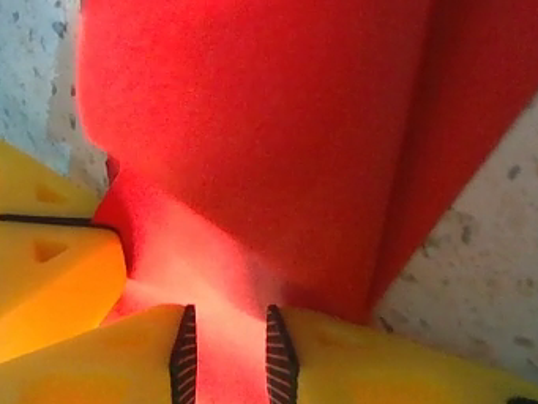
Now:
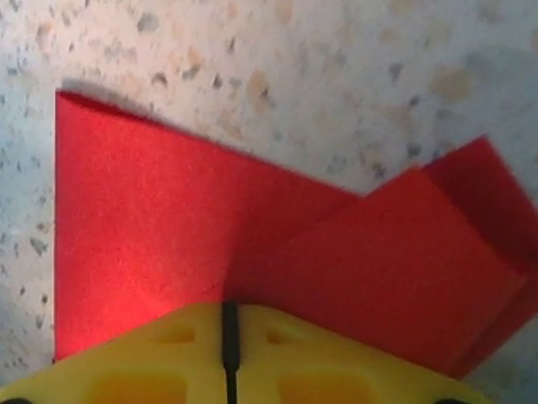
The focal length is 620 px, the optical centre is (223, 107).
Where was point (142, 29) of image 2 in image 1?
out of view
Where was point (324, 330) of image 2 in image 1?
on the gripper
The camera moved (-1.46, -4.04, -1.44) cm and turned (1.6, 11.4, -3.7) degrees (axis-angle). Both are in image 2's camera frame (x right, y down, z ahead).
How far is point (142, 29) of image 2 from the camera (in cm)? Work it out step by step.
Same point in image 1: out of view, so can't triangulate
Estimated depth ~ 8.9 cm
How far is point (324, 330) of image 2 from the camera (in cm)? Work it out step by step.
Same point in image 1: it moves with the camera, so can't triangulate
Estimated depth ~ 7.9 cm
